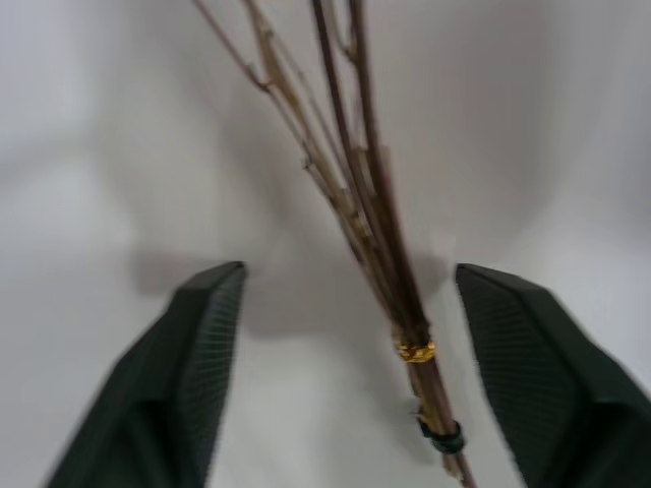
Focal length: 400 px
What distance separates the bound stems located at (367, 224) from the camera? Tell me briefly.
Around 9.1 centimetres.
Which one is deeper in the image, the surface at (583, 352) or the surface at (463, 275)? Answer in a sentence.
It would be the surface at (463, 275).
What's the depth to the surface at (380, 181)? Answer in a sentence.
The camera is 8.9 centimetres from the surface at (380, 181).
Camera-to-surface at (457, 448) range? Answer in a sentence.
It's 10.9 centimetres away.
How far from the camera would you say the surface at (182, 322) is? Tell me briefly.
Depth: 7.0 centimetres.
